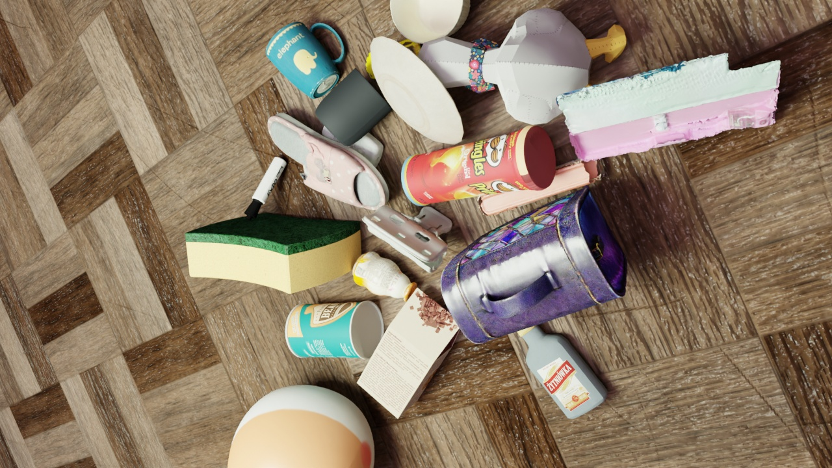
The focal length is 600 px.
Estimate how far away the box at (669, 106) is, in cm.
69.5
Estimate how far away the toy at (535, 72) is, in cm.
76.9
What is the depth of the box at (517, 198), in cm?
85.3
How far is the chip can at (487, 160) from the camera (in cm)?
85.3
